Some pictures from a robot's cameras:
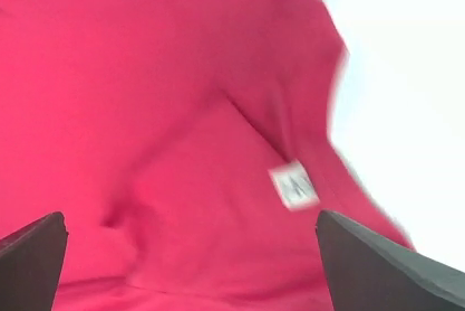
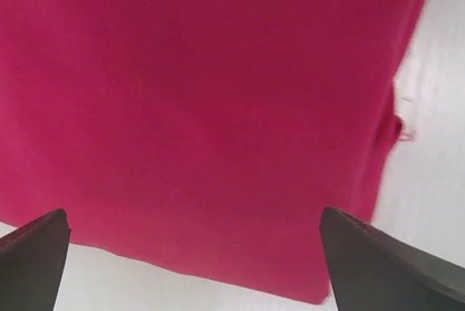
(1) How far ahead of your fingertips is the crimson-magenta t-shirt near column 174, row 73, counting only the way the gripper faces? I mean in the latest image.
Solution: around 91 mm
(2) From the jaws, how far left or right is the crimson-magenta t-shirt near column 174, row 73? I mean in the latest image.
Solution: left 8 mm
